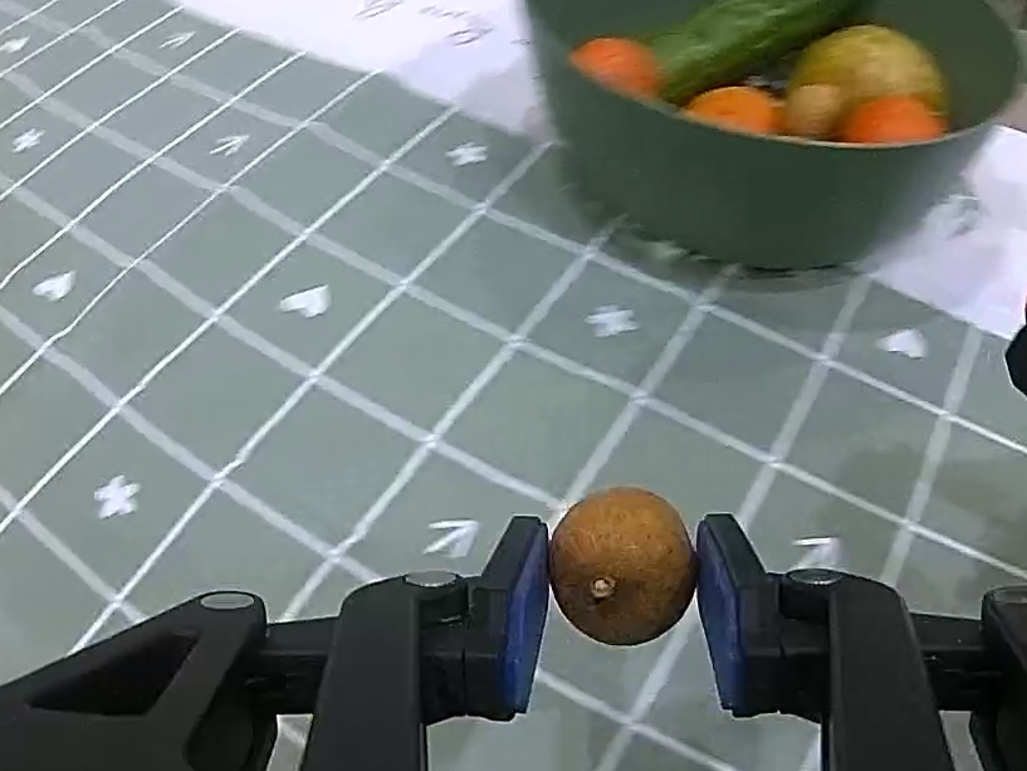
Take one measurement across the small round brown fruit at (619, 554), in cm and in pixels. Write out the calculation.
Physical size ≈ 2.5 cm
Edges: (609, 489), (634, 643)
Size in pixels = √((634 − 609)² + (643 − 489)²) = 156 px
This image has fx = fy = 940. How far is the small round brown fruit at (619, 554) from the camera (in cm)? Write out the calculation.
Depth = focal length × physical size ÷ size in pixels = 940 × 2.5 ÷ 156 = 15.1 cm
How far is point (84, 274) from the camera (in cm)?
31.3
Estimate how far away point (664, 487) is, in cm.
28.0
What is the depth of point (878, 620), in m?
0.095
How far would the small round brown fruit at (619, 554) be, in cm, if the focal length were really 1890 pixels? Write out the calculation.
Depth = focal length × physical size ÷ size in pixels = 1890 × 2.5 ÷ 156 = 30.3 cm
